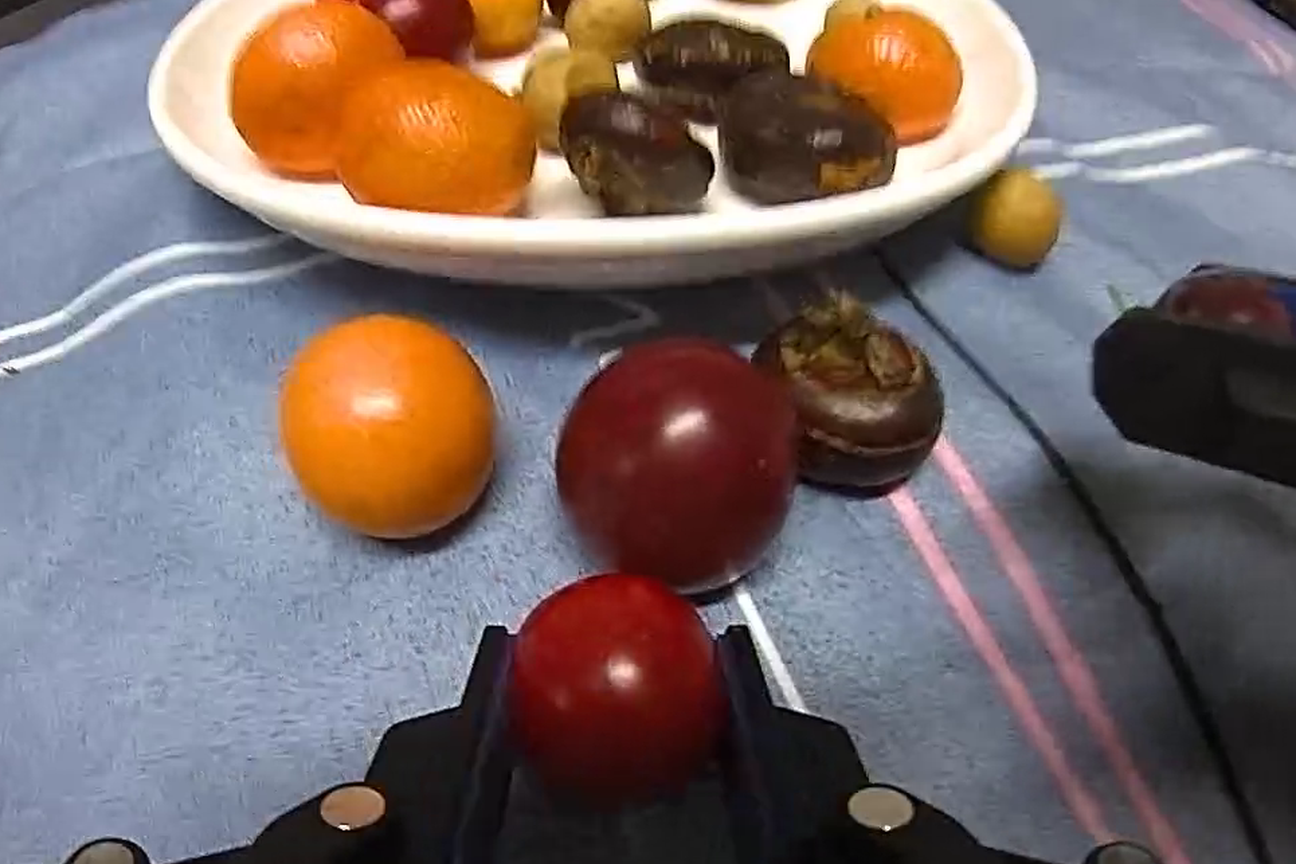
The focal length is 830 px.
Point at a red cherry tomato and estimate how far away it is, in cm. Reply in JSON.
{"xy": [618, 704], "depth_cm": 10.0}
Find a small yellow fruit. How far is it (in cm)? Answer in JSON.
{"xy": [1013, 219], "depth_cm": 18.0}
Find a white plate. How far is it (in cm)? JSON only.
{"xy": [558, 243], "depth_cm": 13.6}
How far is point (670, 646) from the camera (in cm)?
10.4
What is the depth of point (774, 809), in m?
0.080
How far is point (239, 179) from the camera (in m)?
0.149
